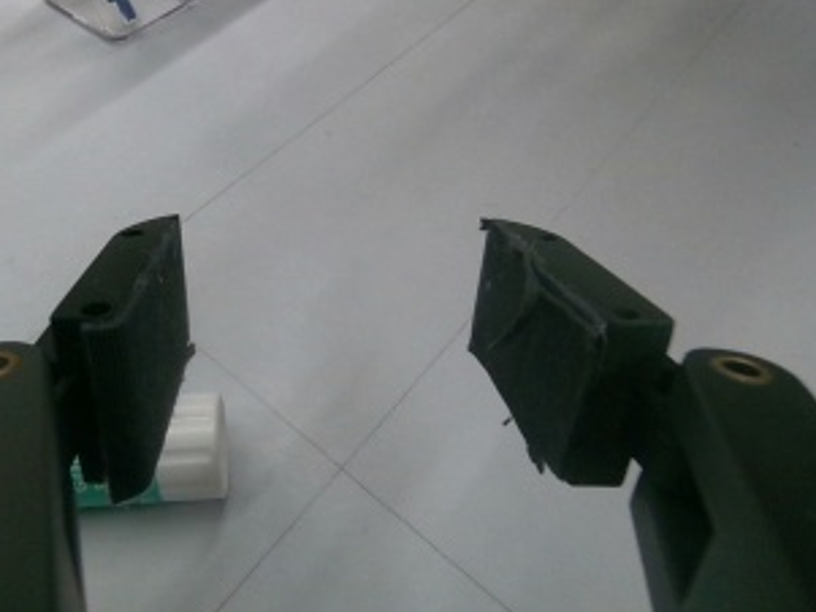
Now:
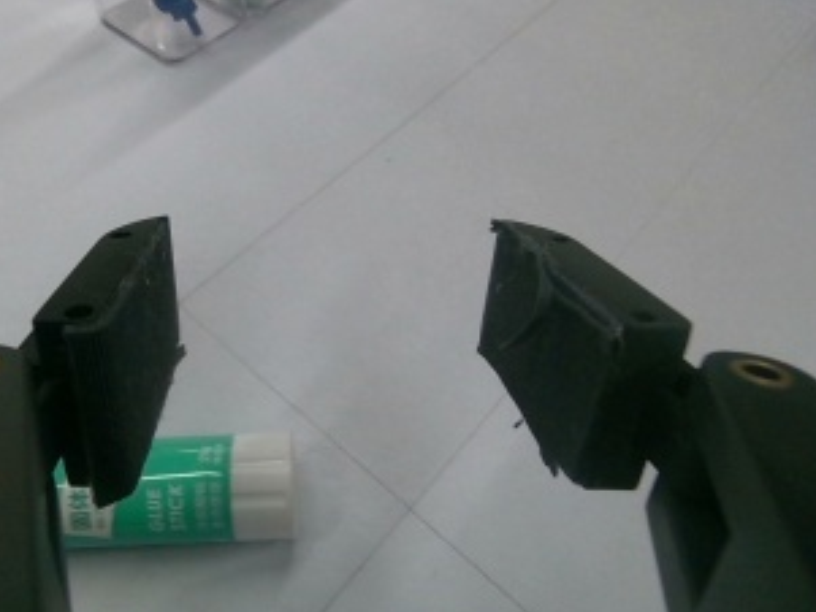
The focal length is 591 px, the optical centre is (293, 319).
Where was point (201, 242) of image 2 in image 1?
[140, 215]
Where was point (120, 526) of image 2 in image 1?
hidden
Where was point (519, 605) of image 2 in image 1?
[448, 558]
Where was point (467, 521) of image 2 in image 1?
[399, 479]
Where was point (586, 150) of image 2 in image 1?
[524, 123]
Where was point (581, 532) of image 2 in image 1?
[511, 486]
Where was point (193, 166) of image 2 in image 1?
[134, 141]
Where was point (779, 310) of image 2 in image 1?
[703, 272]
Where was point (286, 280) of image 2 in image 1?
[224, 250]
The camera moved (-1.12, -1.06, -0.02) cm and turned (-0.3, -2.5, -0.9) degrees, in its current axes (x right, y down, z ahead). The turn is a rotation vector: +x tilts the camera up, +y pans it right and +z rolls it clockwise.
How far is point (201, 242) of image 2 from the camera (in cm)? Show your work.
Same point in image 1: (140, 215)
Lens distortion: small
Corrected for the turn = (140, 215) rotated by (0.3, 2.5, 0.9) degrees = (169, 211)
Disparity in x = 169 - 201 = -32 px
Pixels from centre = 169 - 293 = -124 px
Depth = (focal length × move right - pixels from centre × move ahead) / disparity = (591 × (-1.12) - (-124) × (-0.02)) / (-32) = (-661.92 - 2.48) / (-32) = -664.4 / (-32) = 20.8 cm
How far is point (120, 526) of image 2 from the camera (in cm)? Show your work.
Same point in image 1: hidden, so can't triangulate
Estimated depth ≈ 13.2 cm
